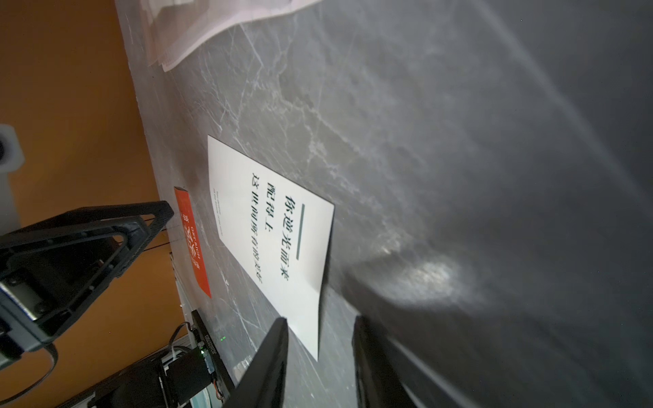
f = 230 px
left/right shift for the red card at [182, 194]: Left: 18.6 centimetres.
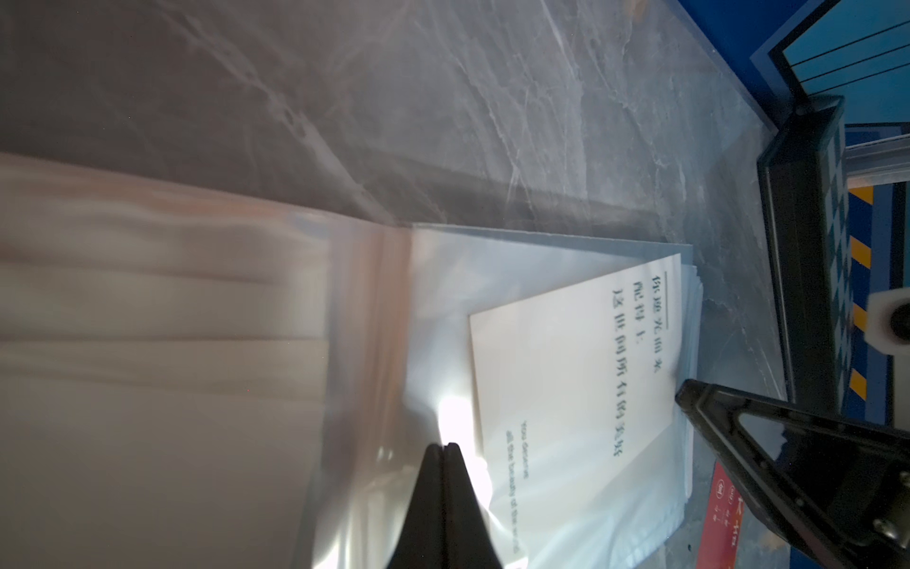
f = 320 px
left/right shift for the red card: Right: 23.1 centimetres.
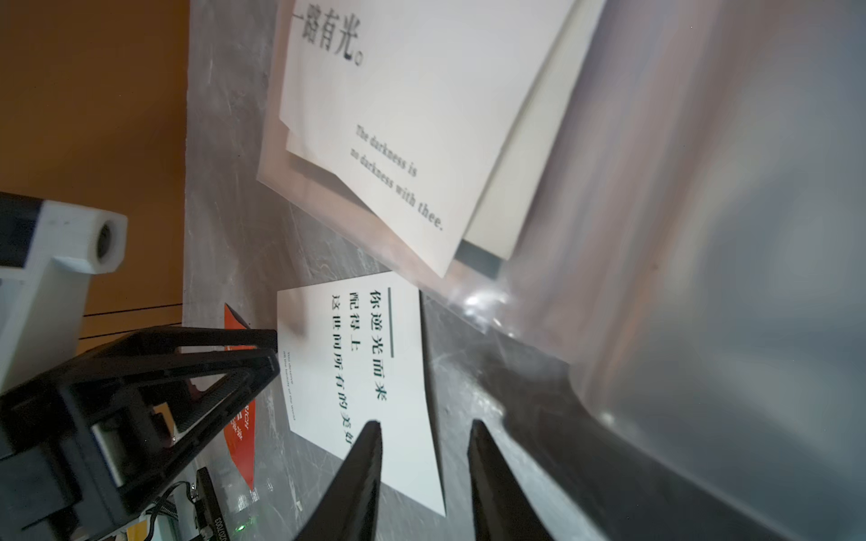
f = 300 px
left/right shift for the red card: Left: 18.1 centimetres.
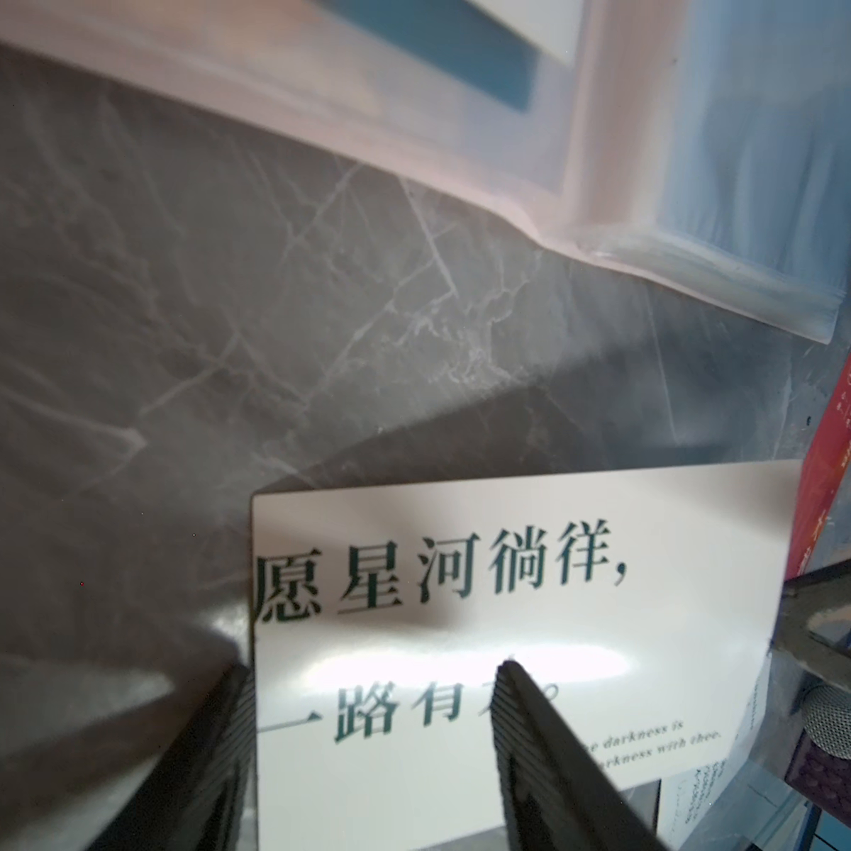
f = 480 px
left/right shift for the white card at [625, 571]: Right: 6.3 centimetres.
